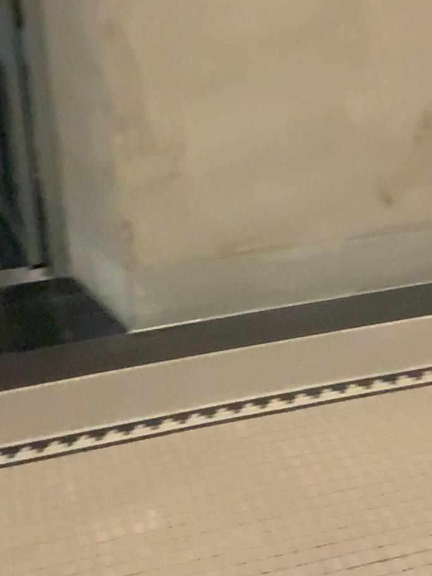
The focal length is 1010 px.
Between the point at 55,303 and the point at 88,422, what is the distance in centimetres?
90

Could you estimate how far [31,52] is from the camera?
3484 millimetres

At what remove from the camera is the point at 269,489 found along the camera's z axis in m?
2.64

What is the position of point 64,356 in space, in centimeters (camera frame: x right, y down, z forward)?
(-49, 22, 336)

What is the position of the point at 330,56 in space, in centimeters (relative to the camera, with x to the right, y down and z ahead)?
(39, -77, 333)

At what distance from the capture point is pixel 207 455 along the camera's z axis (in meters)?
2.79

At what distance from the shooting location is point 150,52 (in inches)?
125

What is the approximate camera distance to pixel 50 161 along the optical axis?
3721 millimetres

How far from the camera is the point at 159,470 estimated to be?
274 cm

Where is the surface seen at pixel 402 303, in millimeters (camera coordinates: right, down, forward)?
(648, 53, 3577)

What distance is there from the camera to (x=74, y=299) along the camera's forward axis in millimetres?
3811

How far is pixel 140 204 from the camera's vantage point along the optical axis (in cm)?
337

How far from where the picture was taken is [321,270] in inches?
143
